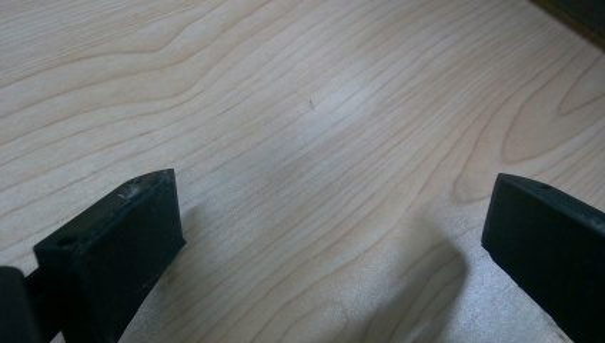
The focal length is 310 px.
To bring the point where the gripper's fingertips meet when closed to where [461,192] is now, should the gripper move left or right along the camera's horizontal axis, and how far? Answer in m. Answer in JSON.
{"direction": "right", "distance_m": 0.047}

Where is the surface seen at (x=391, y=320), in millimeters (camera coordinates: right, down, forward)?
(26, 44, 90)

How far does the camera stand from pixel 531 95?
13.2 centimetres

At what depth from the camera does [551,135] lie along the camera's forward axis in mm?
124

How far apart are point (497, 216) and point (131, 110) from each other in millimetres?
123

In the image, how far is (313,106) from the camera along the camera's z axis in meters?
0.120

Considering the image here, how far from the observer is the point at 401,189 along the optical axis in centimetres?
10.8

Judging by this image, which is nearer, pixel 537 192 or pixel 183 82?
pixel 537 192

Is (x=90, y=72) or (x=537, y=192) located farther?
(x=90, y=72)

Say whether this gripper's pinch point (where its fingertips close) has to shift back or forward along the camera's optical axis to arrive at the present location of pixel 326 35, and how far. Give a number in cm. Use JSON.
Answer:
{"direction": "forward", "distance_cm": 2.3}

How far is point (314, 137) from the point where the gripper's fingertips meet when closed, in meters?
0.021

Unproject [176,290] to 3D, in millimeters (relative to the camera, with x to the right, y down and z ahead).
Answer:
(-37, 34, 89)

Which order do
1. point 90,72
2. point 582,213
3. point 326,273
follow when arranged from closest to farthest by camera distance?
point 582,213, point 326,273, point 90,72

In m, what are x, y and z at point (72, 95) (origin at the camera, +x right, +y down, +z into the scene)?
(-0.086, -0.028, 0.114)

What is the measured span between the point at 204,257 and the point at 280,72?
0.252 feet

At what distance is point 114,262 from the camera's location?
0.199ft

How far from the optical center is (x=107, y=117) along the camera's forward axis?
0.111 m

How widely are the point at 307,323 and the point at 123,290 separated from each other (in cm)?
4.9

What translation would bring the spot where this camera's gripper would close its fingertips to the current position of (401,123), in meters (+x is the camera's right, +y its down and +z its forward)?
(0.029, -0.026, 0.006)

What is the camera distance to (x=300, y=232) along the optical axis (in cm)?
9.9

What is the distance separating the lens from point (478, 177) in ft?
0.370

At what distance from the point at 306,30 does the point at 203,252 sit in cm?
10.2

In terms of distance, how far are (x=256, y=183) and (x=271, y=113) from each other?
0.095ft

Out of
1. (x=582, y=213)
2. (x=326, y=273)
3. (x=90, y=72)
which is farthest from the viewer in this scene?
(x=90, y=72)

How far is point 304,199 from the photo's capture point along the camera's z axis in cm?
10.4

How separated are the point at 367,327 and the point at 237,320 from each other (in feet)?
0.122

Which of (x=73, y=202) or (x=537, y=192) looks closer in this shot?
(x=537, y=192)
